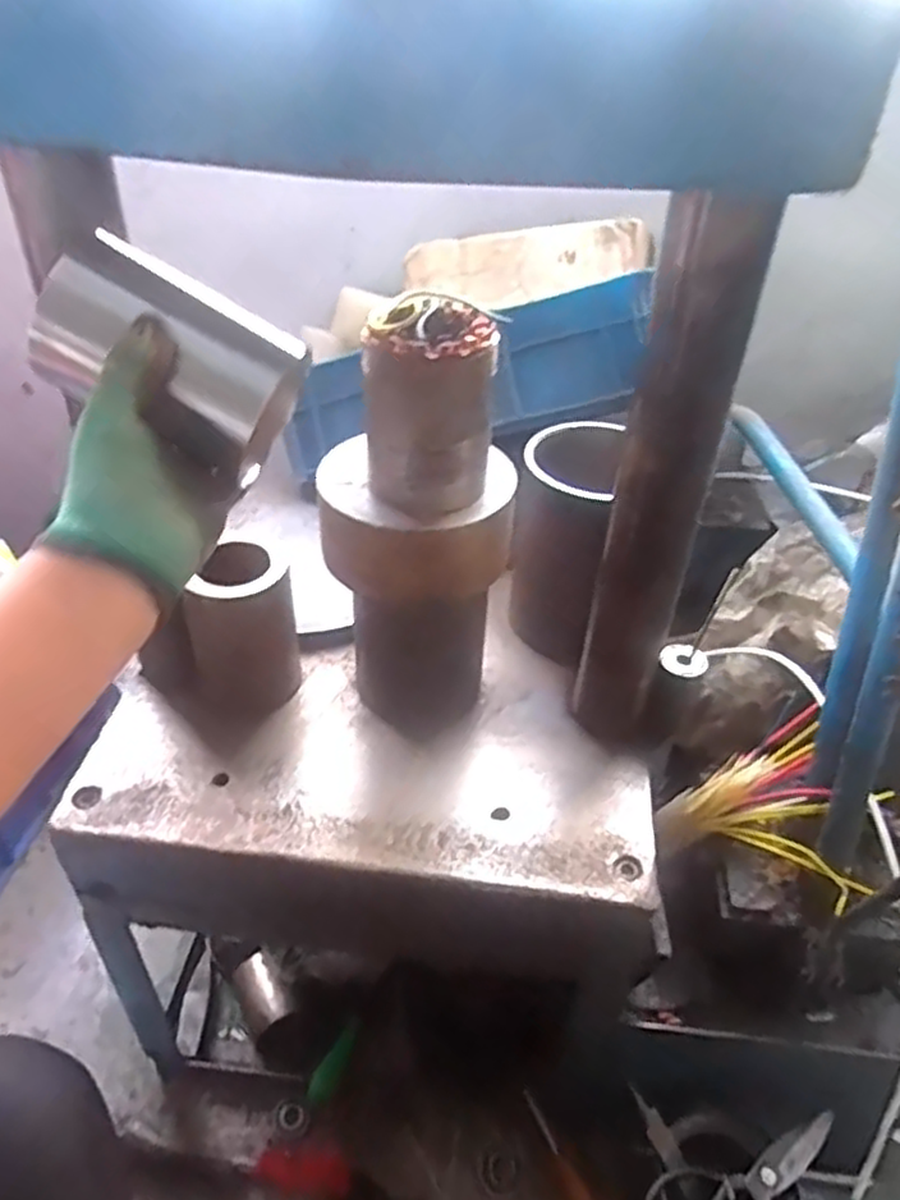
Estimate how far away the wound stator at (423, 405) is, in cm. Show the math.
Endpoints: (434, 293), (415, 519)
True size: about 15.6 cm
Size in pixels = sqrt((434 - 415)^2 + (519 - 293)^2) = 227 px
Focal length: about 810 px
Depth = focal length * true size / size in pixels = 810 * 15.6 / 227 = 55.7 cm
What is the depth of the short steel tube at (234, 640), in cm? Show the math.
Endpoints: (229, 537), (252, 719)
True size: about 15.5 cm
Size in pixels = sqrt((252 - 229)^2 + (719 - 537)^2) = 183 px
Depth = focal length * true size / size in pixels = 810 * 15.5 / 183 = 68.6 cm
